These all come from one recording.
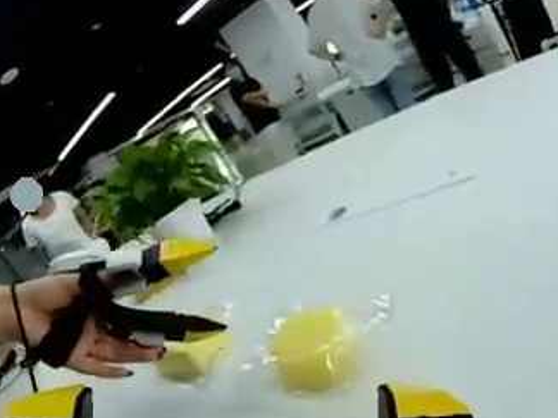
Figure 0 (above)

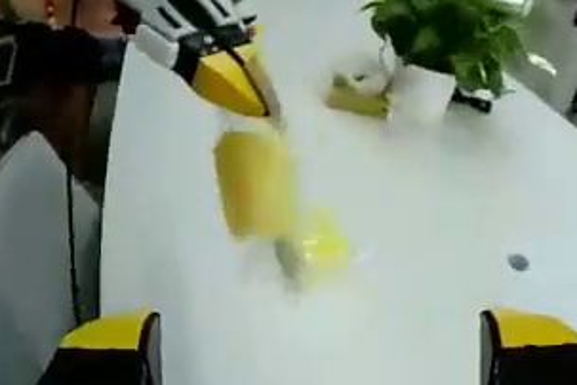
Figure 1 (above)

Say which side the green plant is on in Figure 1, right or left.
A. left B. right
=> B
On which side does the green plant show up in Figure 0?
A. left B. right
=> A
